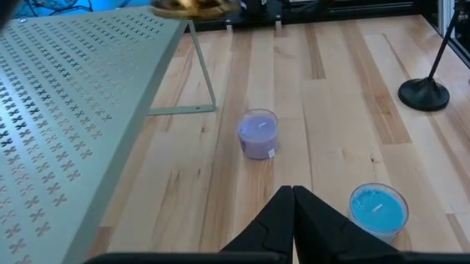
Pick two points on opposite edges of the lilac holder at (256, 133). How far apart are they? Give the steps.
True size ≈ 5.1 cm
Edges: (238, 134), (278, 134)
Apparent size = 278 - 238 = 40 px
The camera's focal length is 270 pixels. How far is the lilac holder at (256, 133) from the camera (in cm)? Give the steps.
Distance = focal length × true size / apparent size = 270 × 5.1 / 40 = 34.4 cm
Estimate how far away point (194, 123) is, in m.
0.424
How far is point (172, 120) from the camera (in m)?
0.434
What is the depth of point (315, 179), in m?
0.335
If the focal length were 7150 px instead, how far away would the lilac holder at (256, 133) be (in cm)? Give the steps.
Distance = focal length × true size / apparent size = 7150 × 5.1 / 40 = 911.6 cm
